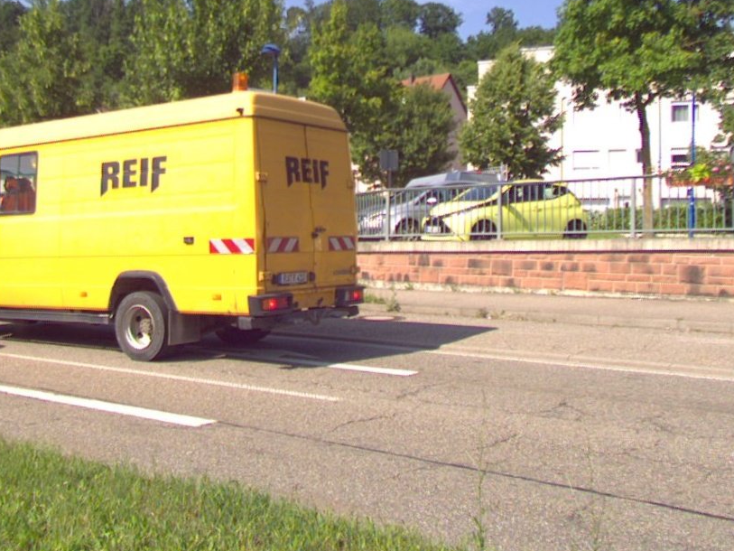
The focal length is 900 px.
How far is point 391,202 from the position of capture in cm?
1788

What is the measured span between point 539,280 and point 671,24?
16.6ft

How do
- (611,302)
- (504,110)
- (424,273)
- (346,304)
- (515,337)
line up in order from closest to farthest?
1. (346,304)
2. (515,337)
3. (611,302)
4. (424,273)
5. (504,110)

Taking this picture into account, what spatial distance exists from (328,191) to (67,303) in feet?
10.7

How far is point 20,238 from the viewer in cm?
1046

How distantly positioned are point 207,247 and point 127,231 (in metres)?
1.24

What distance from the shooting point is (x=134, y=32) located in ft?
72.7

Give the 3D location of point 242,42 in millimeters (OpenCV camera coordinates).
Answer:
(-3014, -5516, 21389)

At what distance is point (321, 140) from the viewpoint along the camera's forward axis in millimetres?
9866

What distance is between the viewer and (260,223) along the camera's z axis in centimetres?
878

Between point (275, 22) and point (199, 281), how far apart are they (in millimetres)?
14950

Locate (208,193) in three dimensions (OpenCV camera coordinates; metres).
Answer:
(-1.61, -0.80, 8.99)

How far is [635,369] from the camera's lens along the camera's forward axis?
9444 millimetres

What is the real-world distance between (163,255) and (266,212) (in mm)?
1281

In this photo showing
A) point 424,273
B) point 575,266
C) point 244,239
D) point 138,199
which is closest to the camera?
point 244,239

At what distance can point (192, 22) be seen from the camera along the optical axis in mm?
21348

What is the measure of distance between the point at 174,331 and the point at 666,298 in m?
8.85

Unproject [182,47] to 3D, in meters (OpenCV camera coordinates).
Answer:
(-4.54, -5.47, 21.55)

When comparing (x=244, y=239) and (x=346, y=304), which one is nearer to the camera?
(x=244, y=239)

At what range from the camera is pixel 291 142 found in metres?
9.31

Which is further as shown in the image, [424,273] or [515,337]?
[424,273]

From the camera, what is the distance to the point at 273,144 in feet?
29.7

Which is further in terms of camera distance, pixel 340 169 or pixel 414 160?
pixel 414 160
